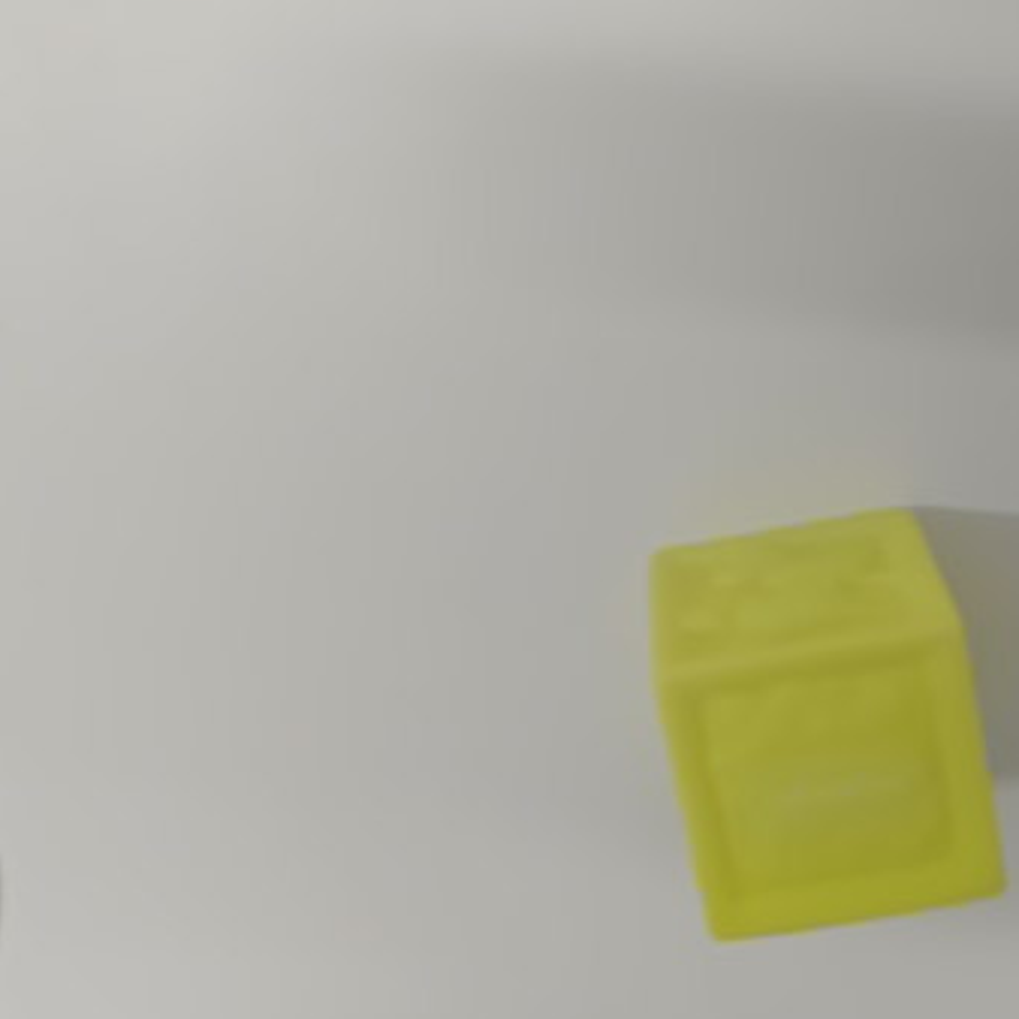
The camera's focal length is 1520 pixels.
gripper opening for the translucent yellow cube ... 5.5 centimetres
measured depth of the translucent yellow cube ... 26.4 centimetres
